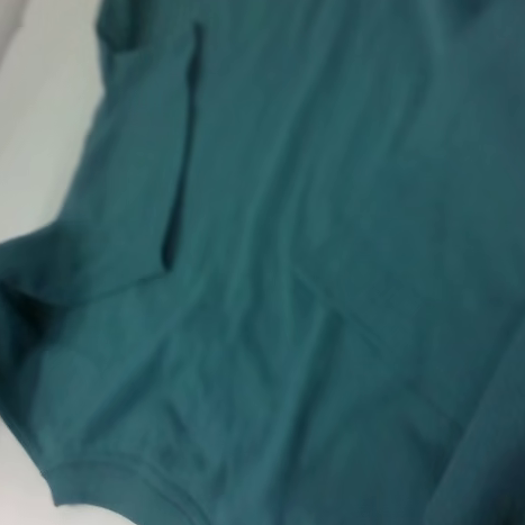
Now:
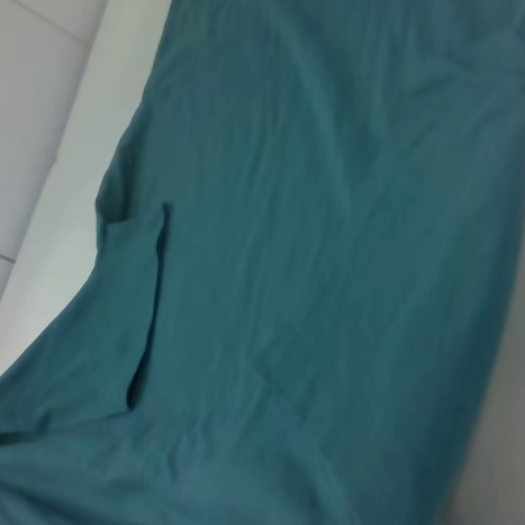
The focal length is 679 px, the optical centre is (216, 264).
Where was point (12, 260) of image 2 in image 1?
out of view
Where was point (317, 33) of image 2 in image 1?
out of view
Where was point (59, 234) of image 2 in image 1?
[20, 127]
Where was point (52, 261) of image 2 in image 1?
[11, 161]
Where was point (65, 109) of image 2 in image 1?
out of view
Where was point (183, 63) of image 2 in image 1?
out of view
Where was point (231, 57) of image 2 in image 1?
out of view
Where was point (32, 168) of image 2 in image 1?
out of view
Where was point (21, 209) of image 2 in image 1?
out of view
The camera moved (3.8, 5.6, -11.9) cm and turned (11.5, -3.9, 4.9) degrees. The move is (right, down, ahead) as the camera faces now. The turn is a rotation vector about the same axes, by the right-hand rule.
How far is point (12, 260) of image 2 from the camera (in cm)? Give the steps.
In image 1: out of view, so can't triangulate
Estimated depth ≈ 100.4 cm
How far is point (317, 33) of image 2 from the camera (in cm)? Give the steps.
In image 1: out of view, so can't triangulate
Estimated depth ≈ 46.4 cm
